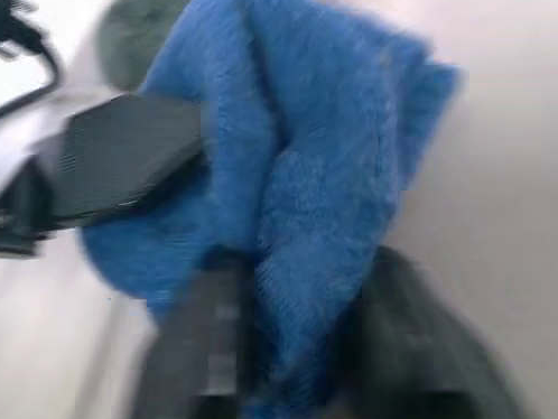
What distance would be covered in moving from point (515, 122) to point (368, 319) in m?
0.058

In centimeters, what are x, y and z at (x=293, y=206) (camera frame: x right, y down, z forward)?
(0.2, -0.1, 7.9)

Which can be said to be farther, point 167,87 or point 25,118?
point 25,118

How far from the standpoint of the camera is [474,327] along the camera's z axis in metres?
0.080

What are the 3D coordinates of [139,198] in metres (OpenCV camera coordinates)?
(-0.031, -0.002, 0.095)

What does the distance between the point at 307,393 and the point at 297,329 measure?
0.015m

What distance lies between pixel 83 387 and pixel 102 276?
42 millimetres

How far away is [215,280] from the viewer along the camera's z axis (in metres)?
0.071

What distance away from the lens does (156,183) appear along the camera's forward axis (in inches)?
3.68

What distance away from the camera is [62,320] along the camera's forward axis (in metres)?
0.137

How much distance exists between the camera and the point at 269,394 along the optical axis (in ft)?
0.248

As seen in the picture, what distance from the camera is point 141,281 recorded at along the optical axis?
0.324ft

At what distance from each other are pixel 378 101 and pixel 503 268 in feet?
0.130

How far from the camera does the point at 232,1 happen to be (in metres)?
0.089

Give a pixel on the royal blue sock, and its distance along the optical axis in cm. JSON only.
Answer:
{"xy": [312, 196], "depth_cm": 7.7}

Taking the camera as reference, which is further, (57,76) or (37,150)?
(57,76)

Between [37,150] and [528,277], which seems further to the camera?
[37,150]

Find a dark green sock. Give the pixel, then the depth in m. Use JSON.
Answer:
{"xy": [148, 7], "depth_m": 0.171}

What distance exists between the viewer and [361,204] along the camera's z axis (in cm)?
7.2
